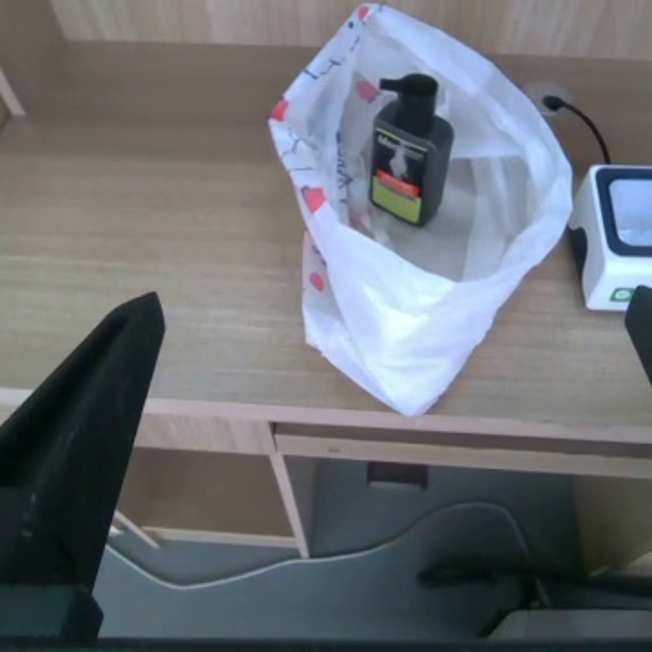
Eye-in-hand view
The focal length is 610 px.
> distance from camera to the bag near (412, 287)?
37 centimeters.
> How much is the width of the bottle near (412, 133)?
6 centimeters.
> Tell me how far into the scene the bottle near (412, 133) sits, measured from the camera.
48 centimeters.
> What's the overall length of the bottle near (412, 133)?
13 centimeters.
